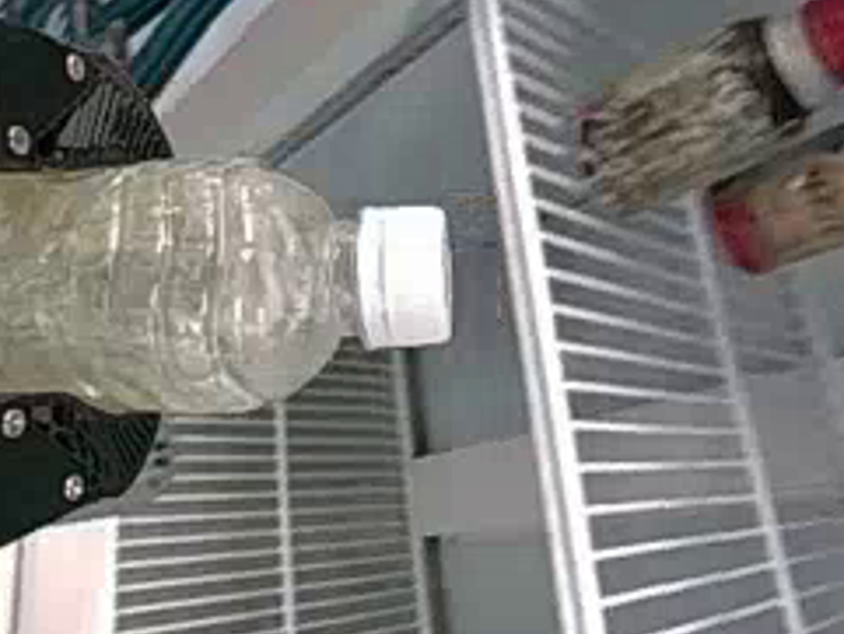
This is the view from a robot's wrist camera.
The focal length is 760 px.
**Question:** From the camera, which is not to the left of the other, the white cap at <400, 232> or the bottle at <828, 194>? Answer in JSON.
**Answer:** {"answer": "the bottle"}

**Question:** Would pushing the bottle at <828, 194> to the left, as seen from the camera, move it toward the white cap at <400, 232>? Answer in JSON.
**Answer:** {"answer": "yes"}

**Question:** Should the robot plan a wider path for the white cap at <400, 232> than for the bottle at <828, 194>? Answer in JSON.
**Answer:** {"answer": "no"}

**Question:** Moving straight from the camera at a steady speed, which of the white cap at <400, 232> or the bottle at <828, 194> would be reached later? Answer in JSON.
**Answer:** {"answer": "the bottle"}

